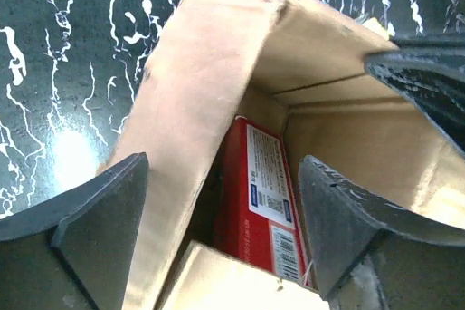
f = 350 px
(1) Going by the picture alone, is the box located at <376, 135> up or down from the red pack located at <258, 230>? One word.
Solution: up
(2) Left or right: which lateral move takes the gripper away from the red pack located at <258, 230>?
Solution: left
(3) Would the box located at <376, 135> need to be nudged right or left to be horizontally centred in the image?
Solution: left
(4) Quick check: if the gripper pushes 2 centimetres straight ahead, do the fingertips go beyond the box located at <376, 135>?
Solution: no
